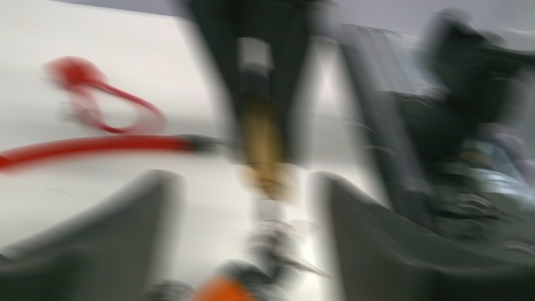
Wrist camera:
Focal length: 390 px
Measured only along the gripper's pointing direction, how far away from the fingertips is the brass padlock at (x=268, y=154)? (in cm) Something like 2.1 cm.
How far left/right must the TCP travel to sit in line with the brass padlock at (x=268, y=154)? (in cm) My estimate is 1.0 cm to the right.
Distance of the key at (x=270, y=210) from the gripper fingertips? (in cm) I estimate 3.9 cm.
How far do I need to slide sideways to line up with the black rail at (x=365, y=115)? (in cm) Close to 15.0 cm to the right.
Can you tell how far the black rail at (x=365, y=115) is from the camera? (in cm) Roughly 51.3 cm from the viewpoint.
